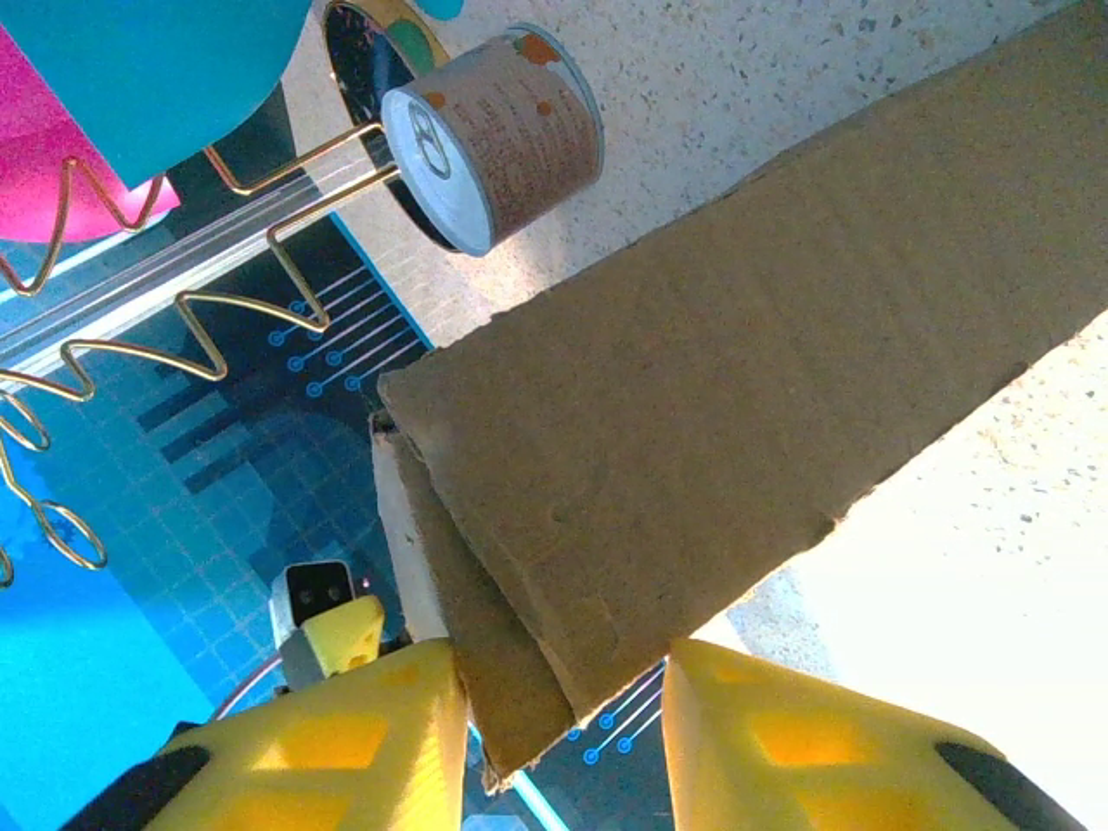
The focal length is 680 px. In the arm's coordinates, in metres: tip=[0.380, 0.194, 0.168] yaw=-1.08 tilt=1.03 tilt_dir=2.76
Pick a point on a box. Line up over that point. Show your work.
Box: pixel (610, 459)
Spot straight below the gripper: (566, 674)
Error right in the image ~ -0.017 m (as if seen from straight overhead; perspective puts the point's pixel right of the landing spot)
Error up in the image ~ 0.013 m
Image right, in the arm's axes = (cos(yaw), sin(yaw)) = (cos(-1.08), sin(-1.08)) = (0.471, -0.882)
Image up, in the arm's axes = (-sin(yaw), cos(yaw)) = (0.882, 0.471)
Move = error right * image right + error up * image up = -0.017 * (0.471, -0.882) + 0.013 * (0.882, 0.471) = (0.003, 0.021) m
New position = tip + move = (0.380, 0.194) + (0.003, 0.021) = (0.383, 0.215) m
Length of the move = sqrt(0.003**2 + 0.021**2) = 0.021 m
Lined up before moving (within 0.02 m)? 0.021 >= 0.02, so no
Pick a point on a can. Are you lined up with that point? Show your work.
Can: pixel (494, 137)
Spot straight below the gripper: (566, 674)
Error right in the image ~ -0.177 m
Error up in the image ~ -0.069 m (as if seen from straight overhead; perspective puts the point's pixel above the landing spot)
Image right, in the arm's axes = (cos(yaw), sin(yaw)) = (cos(-1.08), sin(-1.08)) = (0.471, -0.882)
Image up, in the arm's axes = (-sin(yaw), cos(yaw)) = (0.882, 0.471)
Move = error right * image right + error up * image up = -0.177 * (0.471, -0.882) + (-0.069) * (0.882, 0.471) = (-0.144, 0.124) m
New position = tip + move = (0.380, 0.194) + (-0.144, 0.124) = (0.236, 0.318) m
Length of the move = sqrt((-0.144)**2 + 0.124**2) = 0.190 m
Lined up (within 0.02 m)? 0.190 >= 0.02, so no
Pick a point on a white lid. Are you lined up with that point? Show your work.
White lid: pixel (437, 172)
Spot straight below the gripper: (566, 674)
Error right in the image ~ -0.203 m
Error up in the image ~ -0.095 m (as if seen from straight overhead; perspective puts the point's pixel above the landing spot)
Image right, in the arm's axes = (cos(yaw), sin(yaw)) = (cos(-1.08), sin(-1.08)) = (0.471, -0.882)
Image up, in the arm's axes = (-sin(yaw), cos(yaw)) = (0.882, 0.471)
Move = error right * image right + error up * image up = -0.203 * (0.471, -0.882) + (-0.095) * (0.882, 0.471) = (-0.179, 0.134) m
New position = tip + move = (0.380, 0.194) + (-0.179, 0.134) = (0.201, 0.328) m
Length of the move = sqrt((-0.179)**2 + 0.134**2) = 0.224 m
Lined up (within 0.02 m)? 0.224 >= 0.02, so no
